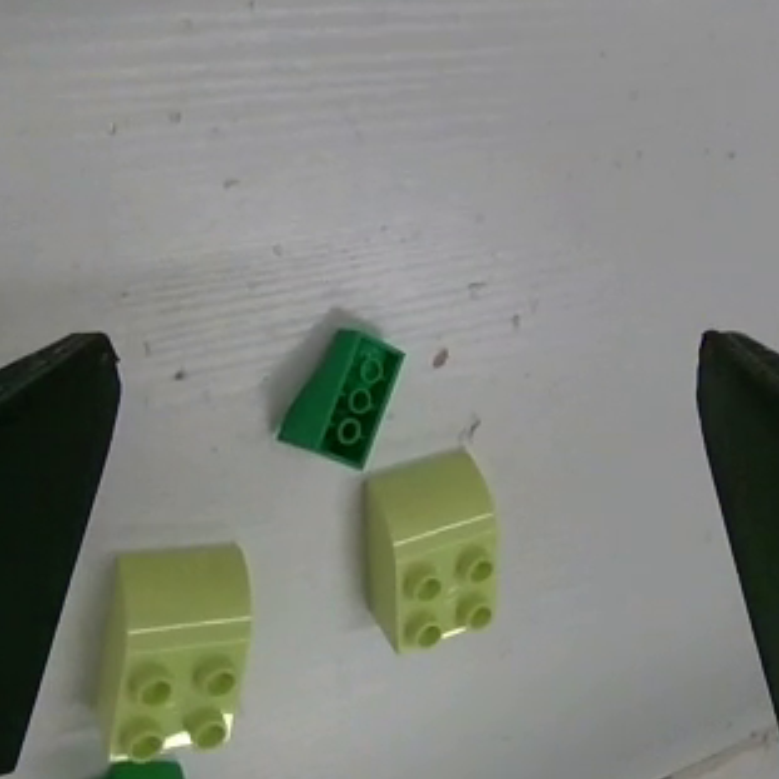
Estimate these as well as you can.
Question: For my lab report, what is the width of the small pale yellow-green brick at [427, 509]? Roughly is fine.
Answer: About 4 cm

Question: Guess the length of the small pale yellow-green brick at [427, 509]. Roughly is fine.
Answer: About 5 cm

Question: distance camera the small pale yellow-green brick at [427, 509]
Roughly is fine.
Answer: About 27 cm

